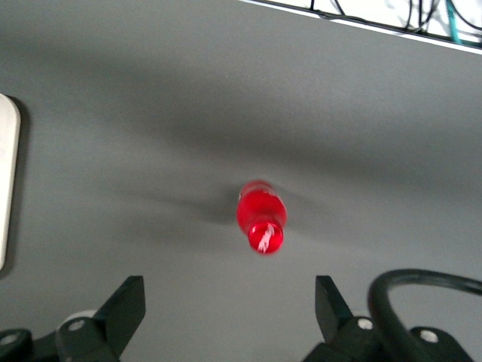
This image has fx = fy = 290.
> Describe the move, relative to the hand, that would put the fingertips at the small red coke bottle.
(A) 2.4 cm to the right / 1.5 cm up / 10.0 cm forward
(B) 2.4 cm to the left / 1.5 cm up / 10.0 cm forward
A
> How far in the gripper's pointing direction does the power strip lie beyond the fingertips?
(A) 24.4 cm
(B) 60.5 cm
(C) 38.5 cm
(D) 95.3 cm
A
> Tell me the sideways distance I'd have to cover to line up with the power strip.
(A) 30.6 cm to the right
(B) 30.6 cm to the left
B
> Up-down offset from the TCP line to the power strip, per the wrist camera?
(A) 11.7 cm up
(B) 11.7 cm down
A
